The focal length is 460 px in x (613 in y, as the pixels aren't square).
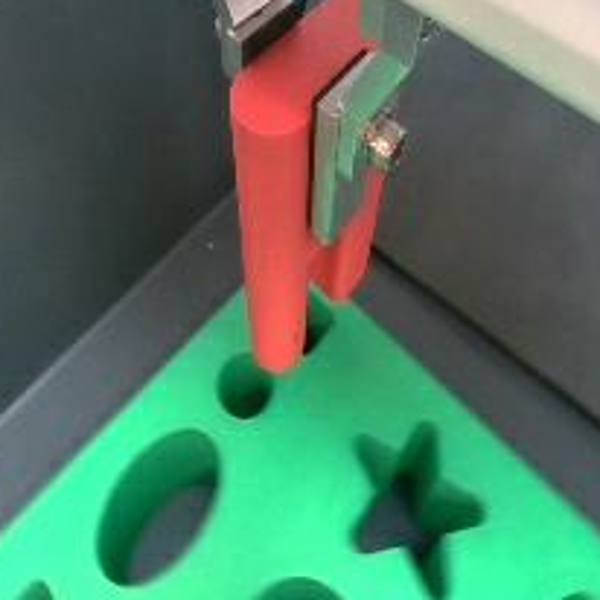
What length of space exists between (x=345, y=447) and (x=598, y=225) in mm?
175

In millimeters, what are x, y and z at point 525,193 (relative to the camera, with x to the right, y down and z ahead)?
(133, -47, 273)

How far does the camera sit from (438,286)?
0.298 m

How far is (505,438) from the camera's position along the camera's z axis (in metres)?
0.264

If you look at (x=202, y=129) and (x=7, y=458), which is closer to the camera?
(x=7, y=458)

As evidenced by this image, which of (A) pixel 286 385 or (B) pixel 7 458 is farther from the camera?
(B) pixel 7 458

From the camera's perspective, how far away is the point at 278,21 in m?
0.124

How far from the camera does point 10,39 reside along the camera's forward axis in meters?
0.200

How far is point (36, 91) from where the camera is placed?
0.215m

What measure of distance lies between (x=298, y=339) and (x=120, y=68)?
16.5cm

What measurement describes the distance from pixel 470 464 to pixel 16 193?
0.785 ft

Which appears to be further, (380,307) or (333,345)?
(380,307)

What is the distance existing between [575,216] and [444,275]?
75 millimetres

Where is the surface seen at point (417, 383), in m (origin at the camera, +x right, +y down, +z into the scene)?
(0.055, 0.029, 0.219)

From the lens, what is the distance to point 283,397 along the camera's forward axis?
0.211 m

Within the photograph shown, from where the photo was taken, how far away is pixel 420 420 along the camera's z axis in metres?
0.211

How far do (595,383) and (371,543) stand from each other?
0.475 feet

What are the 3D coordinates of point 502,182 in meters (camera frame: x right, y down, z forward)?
(0.122, -0.054, 0.278)

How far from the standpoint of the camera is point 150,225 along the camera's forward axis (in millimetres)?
292

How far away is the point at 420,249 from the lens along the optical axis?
0.990 ft

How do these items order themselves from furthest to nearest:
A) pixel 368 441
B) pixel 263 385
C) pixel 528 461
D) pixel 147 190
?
1. pixel 147 190
2. pixel 528 461
3. pixel 263 385
4. pixel 368 441

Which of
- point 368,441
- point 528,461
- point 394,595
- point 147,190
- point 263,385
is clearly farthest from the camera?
point 147,190

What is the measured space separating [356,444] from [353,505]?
2.4 centimetres
